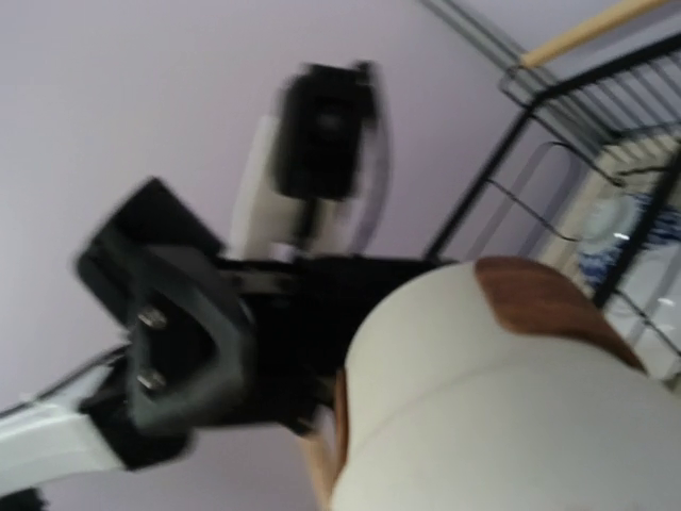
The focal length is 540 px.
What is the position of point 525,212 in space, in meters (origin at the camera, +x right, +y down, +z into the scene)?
(0.266, -0.061, 0.736)

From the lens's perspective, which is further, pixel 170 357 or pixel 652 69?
pixel 652 69

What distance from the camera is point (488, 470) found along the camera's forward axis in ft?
0.20

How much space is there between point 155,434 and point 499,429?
143 mm

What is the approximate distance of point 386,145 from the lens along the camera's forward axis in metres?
0.69

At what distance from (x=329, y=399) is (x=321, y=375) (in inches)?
0.44

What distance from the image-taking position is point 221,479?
66.6 centimetres

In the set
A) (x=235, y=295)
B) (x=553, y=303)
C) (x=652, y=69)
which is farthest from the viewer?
(x=652, y=69)

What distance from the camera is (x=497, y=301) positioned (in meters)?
0.10

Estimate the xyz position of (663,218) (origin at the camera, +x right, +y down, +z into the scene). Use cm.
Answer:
(27.8, -3.1, 41.7)

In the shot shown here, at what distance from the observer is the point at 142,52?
0.62 meters

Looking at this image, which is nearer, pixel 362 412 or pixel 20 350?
pixel 362 412

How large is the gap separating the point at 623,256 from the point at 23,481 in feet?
1.38

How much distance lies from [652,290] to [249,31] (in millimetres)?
539

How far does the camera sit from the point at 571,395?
67mm

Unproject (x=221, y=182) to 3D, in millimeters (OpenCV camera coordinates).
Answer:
(-138, -89, 649)

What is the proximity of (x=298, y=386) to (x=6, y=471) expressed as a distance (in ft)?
0.87

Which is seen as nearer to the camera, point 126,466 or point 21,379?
point 126,466

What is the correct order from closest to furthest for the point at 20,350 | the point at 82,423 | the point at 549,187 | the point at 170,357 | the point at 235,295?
1. the point at 235,295
2. the point at 170,357
3. the point at 82,423
4. the point at 20,350
5. the point at 549,187

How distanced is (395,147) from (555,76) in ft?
0.84

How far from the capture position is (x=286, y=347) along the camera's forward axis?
22.3cm

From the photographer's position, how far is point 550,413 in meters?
0.07

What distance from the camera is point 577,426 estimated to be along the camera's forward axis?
0.204 feet
